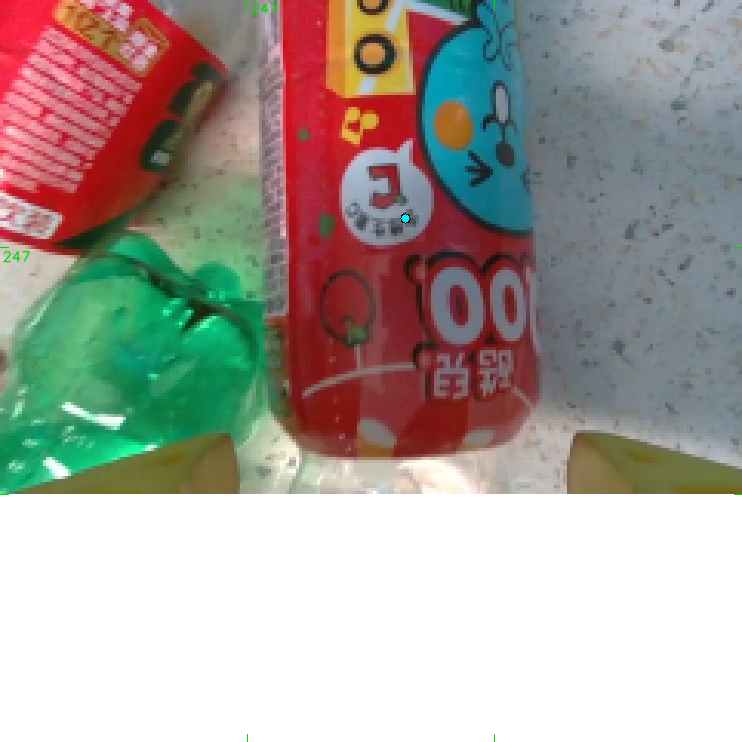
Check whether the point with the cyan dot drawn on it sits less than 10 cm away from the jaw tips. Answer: yep
